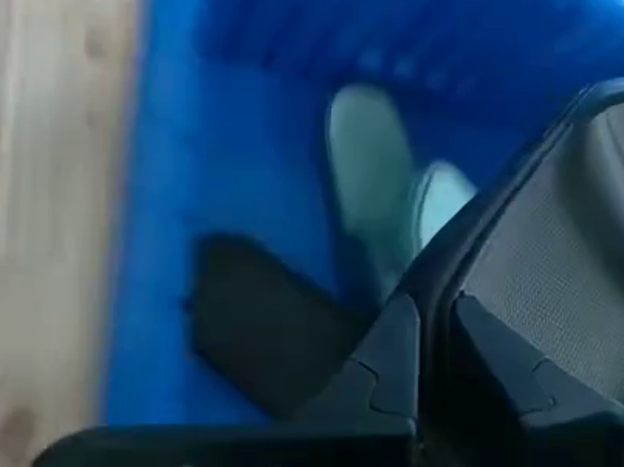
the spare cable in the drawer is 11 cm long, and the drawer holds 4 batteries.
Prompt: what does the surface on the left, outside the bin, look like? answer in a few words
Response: light wood with knots

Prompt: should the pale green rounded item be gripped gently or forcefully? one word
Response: gently

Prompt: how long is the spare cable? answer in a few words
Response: 11 cm

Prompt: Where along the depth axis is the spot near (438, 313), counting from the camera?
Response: around 9.5 cm

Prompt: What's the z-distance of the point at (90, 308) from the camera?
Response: around 36.1 cm

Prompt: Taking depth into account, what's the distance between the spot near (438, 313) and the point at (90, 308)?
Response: around 31.9 cm

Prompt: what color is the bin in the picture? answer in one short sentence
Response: it's blue.

